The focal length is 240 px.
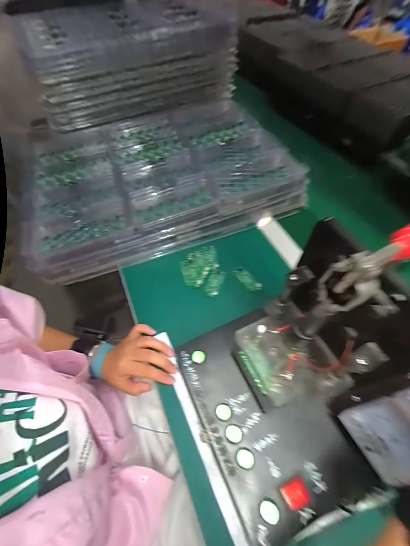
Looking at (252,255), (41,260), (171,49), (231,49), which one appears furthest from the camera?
(231,49)

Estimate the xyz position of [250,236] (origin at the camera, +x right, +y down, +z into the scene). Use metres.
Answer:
(0.098, -0.078, 0.517)

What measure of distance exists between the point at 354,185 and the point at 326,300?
0.60 meters

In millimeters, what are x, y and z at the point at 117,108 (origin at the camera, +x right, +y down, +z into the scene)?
(-243, -459, 680)

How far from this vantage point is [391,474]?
0.22 meters

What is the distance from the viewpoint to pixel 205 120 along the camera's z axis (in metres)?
0.65

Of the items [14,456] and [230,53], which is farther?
[230,53]

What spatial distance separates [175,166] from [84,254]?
0.923ft

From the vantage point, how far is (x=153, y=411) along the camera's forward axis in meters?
0.47

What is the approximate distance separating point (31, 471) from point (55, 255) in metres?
0.31

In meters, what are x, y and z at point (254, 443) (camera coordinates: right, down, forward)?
(0.055, 0.189, 0.269)

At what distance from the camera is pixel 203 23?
0.69 metres

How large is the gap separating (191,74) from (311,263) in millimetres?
750

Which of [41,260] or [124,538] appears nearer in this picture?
[124,538]

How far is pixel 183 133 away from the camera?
2.034 feet

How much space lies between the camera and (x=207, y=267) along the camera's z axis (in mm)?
460

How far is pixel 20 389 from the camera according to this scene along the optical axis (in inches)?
8.88

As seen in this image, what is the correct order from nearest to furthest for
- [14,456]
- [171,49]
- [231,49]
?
[14,456] → [171,49] → [231,49]

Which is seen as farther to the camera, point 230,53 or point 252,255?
point 230,53

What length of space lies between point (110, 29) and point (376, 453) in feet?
3.51

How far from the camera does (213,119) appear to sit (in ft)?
2.13

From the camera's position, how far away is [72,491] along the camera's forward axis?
0.22 metres

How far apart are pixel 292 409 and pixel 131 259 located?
1.179 ft
